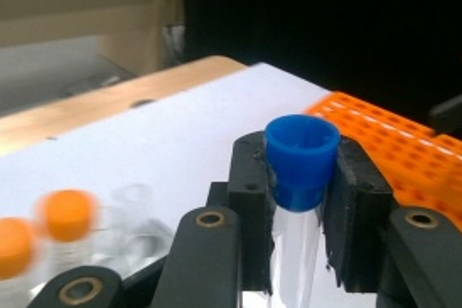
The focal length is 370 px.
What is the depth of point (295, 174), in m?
0.09
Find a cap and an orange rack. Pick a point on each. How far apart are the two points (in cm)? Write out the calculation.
Cap: at (2, 243), depth ≈ 12.5 cm
Orange rack: at (445, 177), depth ≈ 36.0 cm
Difference in the image plane ≈ 27.7 cm
Depth difference = 36.0 − 12.5 = 23.5 cm
Total distance = √(difference in the image plane² + depth difference²) = √(27.7² + 23.5²) = 36.3 cm
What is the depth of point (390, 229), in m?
0.07
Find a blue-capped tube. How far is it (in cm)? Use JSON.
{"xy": [302, 138], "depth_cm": 10.4}
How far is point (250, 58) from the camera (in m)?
1.51
